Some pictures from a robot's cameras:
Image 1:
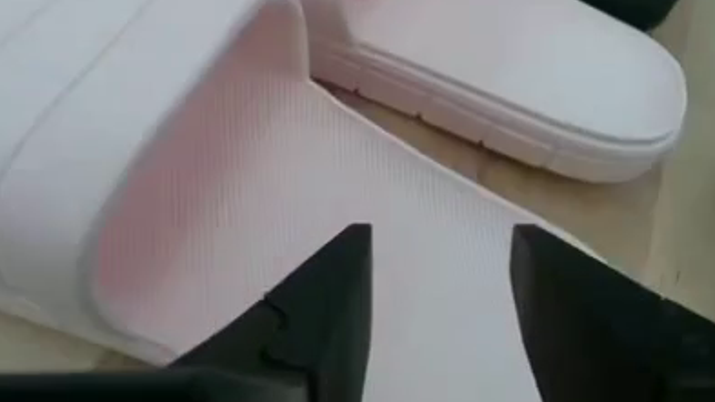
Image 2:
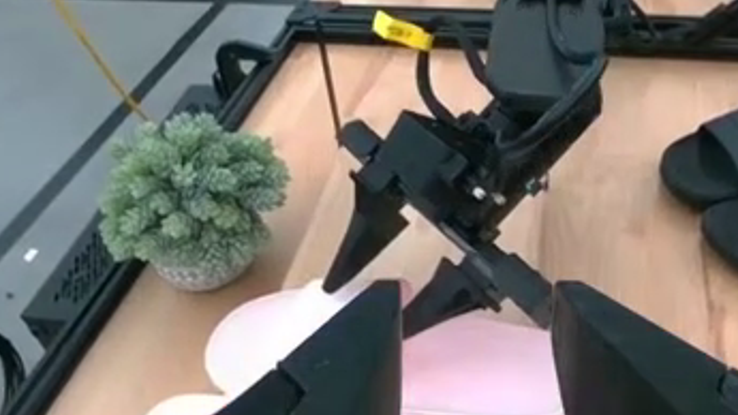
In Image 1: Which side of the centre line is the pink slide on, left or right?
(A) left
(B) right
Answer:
(A)
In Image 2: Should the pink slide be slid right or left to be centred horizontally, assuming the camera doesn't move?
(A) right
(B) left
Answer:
(B)
